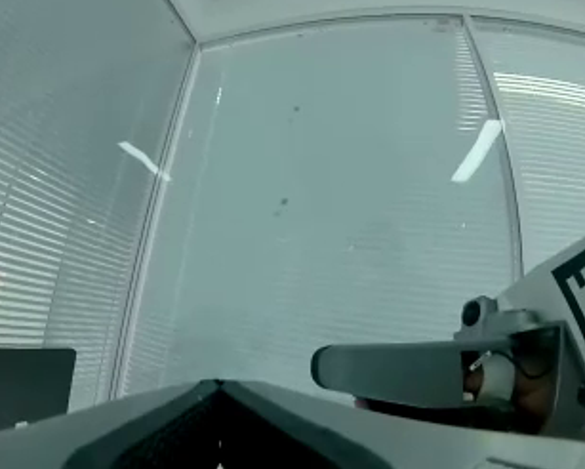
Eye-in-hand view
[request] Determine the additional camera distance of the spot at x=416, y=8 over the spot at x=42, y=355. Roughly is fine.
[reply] 19 in
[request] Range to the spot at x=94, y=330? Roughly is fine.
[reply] 28 in
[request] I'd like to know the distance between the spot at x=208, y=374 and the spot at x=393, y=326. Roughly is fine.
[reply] 21 in
